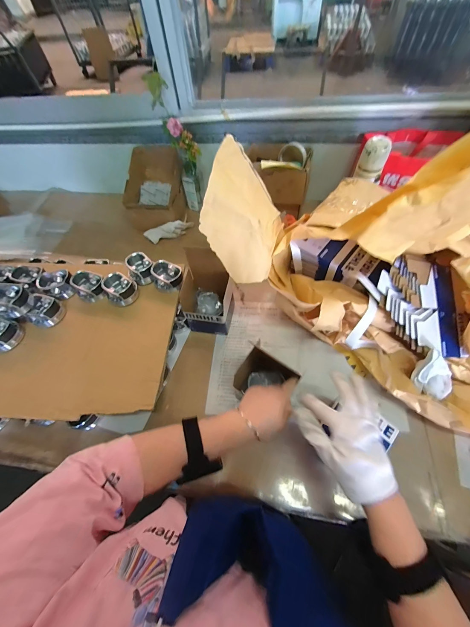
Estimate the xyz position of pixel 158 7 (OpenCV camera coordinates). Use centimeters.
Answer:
(-16.9, -67.2, 54.8)

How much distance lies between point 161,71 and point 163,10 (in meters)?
0.102

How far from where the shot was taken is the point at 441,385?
18.64 inches

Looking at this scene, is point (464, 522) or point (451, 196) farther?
point (464, 522)

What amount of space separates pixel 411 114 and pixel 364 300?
1.746 feet

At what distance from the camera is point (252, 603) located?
194mm

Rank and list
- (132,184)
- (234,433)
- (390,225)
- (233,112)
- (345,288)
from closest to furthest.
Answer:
(234,433)
(390,225)
(345,288)
(233,112)
(132,184)

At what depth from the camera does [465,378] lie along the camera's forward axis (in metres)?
0.498

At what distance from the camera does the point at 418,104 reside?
626 mm

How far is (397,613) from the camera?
256 millimetres

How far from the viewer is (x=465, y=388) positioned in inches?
19.53

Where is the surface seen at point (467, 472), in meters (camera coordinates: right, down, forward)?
(0.415, 0.283, 0.444)

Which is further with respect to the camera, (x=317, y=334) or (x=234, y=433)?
(x=317, y=334)

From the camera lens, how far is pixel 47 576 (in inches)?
6.99

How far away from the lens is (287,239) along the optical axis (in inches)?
20.19

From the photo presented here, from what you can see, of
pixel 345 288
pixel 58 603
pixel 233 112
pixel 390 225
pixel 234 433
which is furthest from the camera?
pixel 233 112

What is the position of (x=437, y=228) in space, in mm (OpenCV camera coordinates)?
(327, -137, 401)

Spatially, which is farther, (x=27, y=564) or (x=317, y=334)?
(x=317, y=334)

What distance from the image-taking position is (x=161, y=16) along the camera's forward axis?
0.559 metres

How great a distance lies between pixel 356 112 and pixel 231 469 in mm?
924

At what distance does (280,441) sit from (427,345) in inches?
12.97

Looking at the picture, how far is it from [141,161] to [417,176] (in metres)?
0.793

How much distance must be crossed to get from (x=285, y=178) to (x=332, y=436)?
0.623 metres
